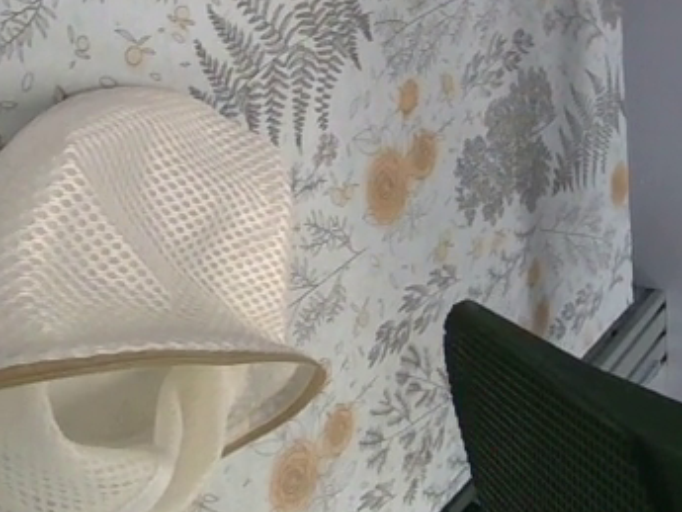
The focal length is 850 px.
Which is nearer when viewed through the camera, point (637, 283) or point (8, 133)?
point (8, 133)

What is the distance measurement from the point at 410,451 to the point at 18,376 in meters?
0.362

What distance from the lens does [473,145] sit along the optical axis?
58.2cm

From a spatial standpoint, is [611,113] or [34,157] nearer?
[34,157]

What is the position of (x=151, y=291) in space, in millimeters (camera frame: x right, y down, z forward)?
(-68, 13, 299)

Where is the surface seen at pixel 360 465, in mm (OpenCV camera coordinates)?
(9, 123, 516)

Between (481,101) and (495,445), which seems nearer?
(495,445)

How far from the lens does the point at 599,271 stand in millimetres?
784

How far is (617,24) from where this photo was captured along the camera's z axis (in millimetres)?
758

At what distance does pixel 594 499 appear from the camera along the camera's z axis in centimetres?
9.9

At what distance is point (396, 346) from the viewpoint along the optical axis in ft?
1.744

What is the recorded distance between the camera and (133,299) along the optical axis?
291 mm

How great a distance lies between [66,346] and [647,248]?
773mm

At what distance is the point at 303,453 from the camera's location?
470 mm

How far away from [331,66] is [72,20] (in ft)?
0.549

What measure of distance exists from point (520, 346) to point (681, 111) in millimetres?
786

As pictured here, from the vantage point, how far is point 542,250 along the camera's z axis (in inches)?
27.01

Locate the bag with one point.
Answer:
(192, 374)
